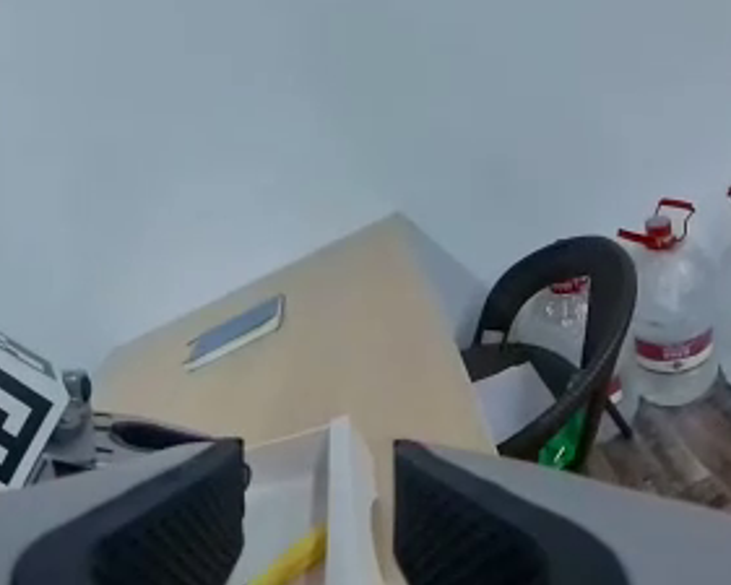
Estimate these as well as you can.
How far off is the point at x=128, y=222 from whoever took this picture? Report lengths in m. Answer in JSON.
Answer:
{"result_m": 0.962}
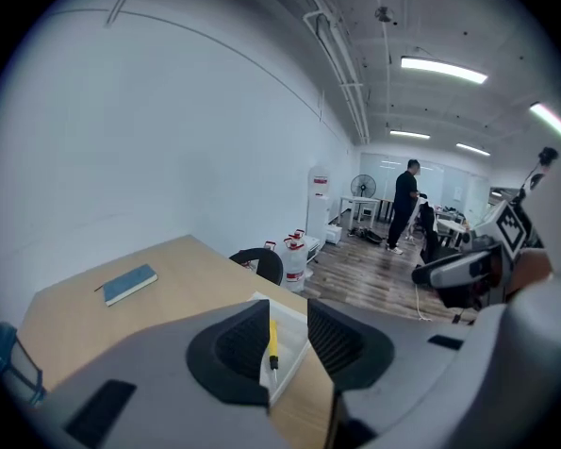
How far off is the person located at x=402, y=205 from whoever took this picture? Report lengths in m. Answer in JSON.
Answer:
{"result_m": 1.939}
